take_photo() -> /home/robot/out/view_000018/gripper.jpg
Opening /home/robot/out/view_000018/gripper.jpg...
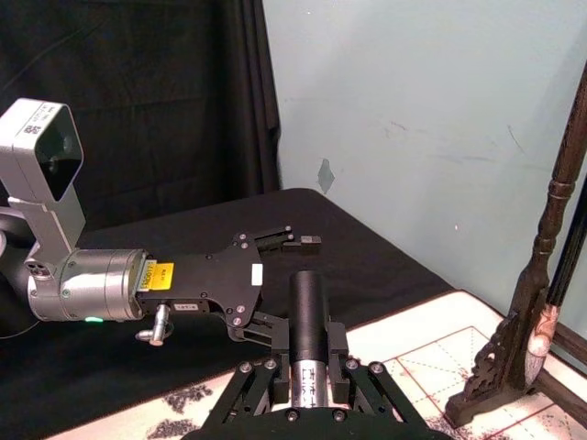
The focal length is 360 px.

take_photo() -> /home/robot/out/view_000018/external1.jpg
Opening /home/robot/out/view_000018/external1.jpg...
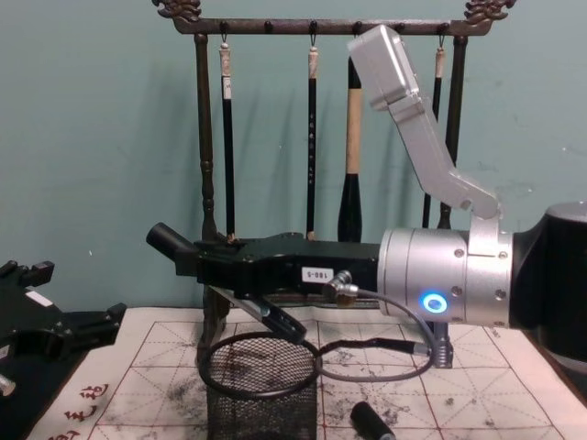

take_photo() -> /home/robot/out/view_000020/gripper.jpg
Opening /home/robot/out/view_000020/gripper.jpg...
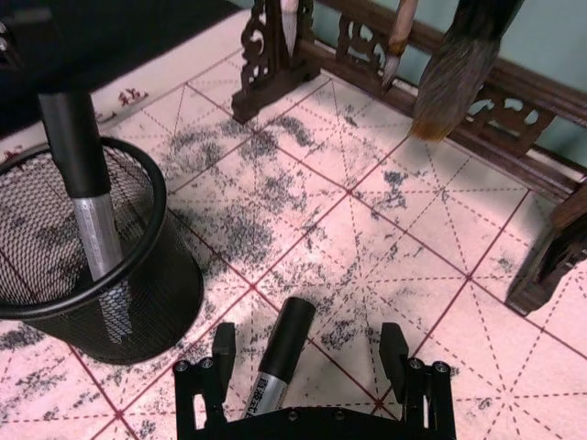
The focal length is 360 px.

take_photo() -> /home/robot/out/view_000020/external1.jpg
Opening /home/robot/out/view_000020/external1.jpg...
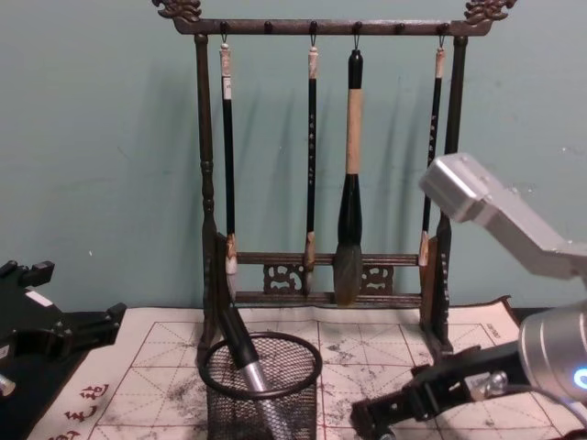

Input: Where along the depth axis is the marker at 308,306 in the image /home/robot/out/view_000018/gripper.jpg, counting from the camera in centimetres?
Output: Around 16.5 cm
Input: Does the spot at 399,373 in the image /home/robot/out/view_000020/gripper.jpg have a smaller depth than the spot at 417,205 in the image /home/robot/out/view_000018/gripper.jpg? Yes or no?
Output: Yes
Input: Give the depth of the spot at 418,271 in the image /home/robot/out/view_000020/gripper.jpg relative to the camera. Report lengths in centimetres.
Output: Around 23.5 cm
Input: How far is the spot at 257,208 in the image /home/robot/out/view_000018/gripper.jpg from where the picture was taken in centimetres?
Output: Around 71.1 cm
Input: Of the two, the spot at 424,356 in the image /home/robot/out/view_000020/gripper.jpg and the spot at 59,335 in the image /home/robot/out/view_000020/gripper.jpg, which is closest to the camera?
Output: The spot at 59,335 in the image /home/robot/out/view_000020/gripper.jpg
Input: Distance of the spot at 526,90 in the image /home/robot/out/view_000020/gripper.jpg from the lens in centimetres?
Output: Around 18.4 cm
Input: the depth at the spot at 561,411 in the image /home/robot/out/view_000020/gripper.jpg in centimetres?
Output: Around 19.1 cm
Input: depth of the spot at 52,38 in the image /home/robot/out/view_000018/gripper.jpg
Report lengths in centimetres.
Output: Around 64.8 cm
